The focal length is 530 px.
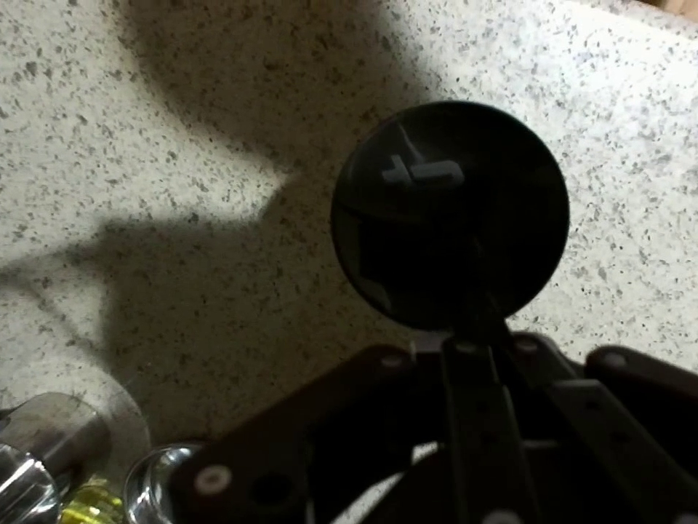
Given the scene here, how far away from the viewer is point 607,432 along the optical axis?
0.290ft

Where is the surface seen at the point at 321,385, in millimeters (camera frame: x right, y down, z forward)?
(-6, 26, 111)

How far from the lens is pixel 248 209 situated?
1.333ft

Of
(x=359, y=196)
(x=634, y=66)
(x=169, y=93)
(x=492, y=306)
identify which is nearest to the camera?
(x=492, y=306)

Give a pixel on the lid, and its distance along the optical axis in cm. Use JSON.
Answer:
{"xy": [435, 175], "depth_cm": 16.8}

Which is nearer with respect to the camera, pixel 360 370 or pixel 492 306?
pixel 360 370

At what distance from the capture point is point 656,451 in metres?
0.083

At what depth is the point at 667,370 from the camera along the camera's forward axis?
0.114 meters

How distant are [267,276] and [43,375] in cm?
23.0

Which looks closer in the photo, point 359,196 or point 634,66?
point 359,196

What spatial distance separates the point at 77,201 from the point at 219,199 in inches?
4.55

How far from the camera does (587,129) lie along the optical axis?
35.6 centimetres

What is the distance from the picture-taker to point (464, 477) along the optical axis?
76 millimetres

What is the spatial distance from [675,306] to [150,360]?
0.414m

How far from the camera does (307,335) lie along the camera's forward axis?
1.403 ft

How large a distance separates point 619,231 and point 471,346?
29.5 centimetres

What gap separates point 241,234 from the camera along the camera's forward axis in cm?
41.3

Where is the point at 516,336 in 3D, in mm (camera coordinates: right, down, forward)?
(42, 19, 132)
